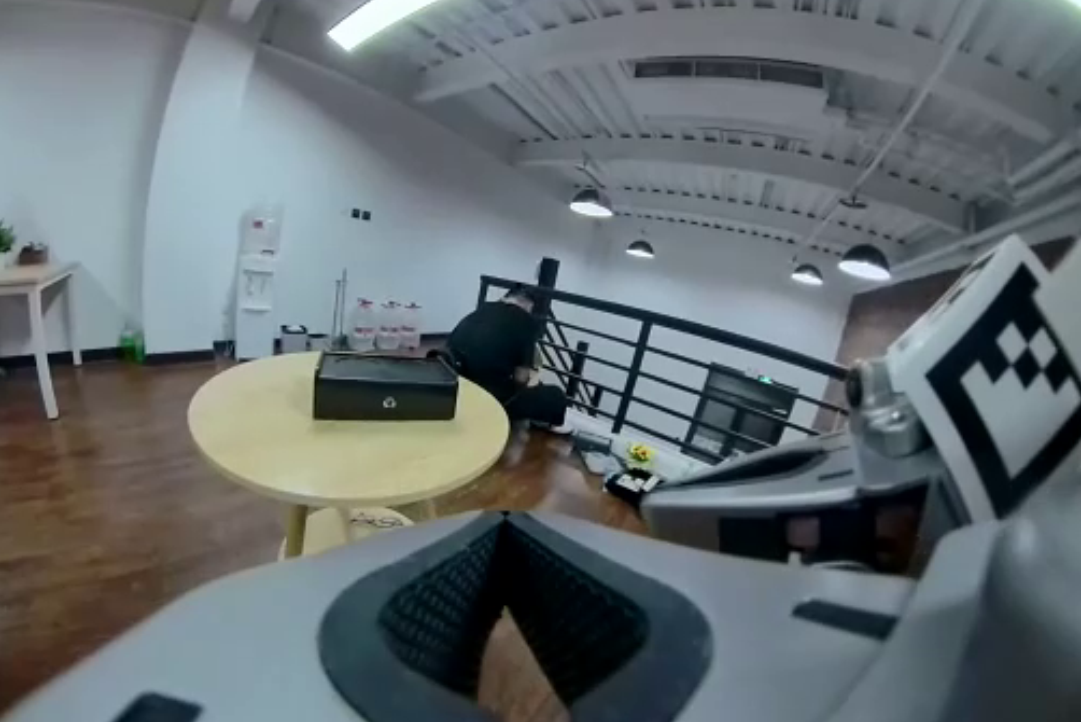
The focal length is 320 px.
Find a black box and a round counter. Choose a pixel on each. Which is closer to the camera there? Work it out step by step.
Black box: at (384, 389), depth ≈ 50.6 cm
Round counter: at (270, 436), depth ≈ 40.5 cm
Comparison: 40.5 < 50.6
Closer to the camera: round counter
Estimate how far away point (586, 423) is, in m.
2.257
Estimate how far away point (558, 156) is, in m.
3.747
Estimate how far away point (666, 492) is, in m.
0.148
